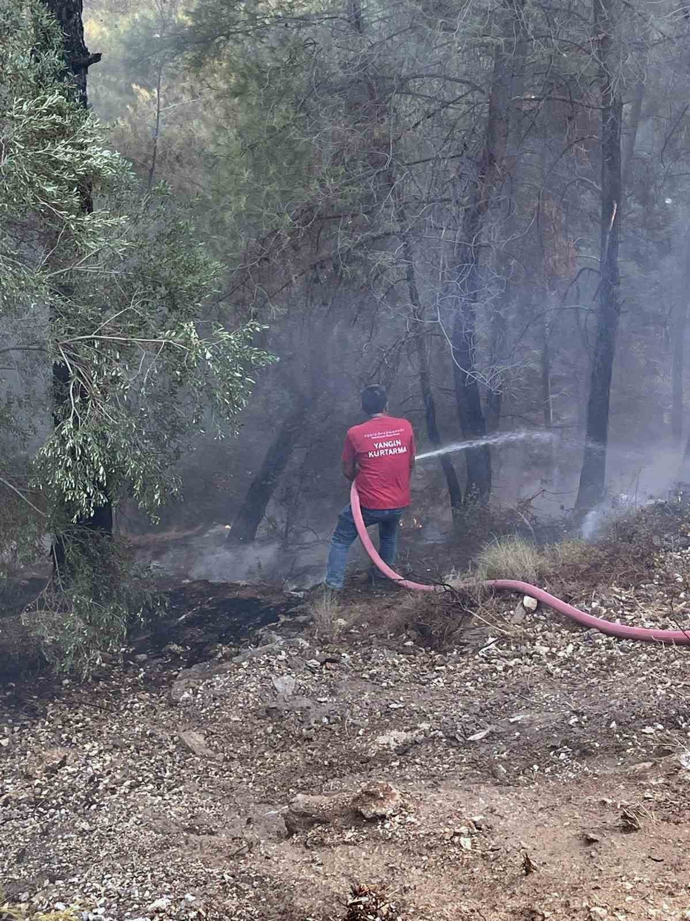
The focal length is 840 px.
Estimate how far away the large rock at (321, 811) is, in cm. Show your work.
Endpoints: (282, 817), (350, 802)
Actual size ≈ 34.7 cm
Apparent size = √((350 − 282)² + (817 − 802)²) = 70 px
Distance = focal length × actual size / apparent size = 840 × 34.7 / 70 = 416.4 cm
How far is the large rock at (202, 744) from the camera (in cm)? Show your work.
Endpoints: (178, 732), (222, 759)
Actual size ≈ 32.0 cm
Apparent size = √((222 − 178)² + (759 − 732)²) = 52 px
Distance = focal length × actual size / apparent size = 840 × 32.0 / 52 = 516.9 cm
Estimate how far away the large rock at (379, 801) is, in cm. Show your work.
Endpoints: (351, 801), (402, 801)
Actual size ≈ 25.0 cm
Apparent size = 402 − 351 = 51 px
Distance = focal length × actual size / apparent size = 840 × 25.0 / 51 = 411.8 cm
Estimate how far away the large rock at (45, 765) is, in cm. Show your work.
Endpoints: (24, 769), (72, 754)
Actual size ≈ 31.2 cm
Apparent size = √((72 − 24)² + (769 − 754)²) = 50 px
Distance = focal length × actual size / apparent size = 840 × 31.2 / 50 = 524.2 cm
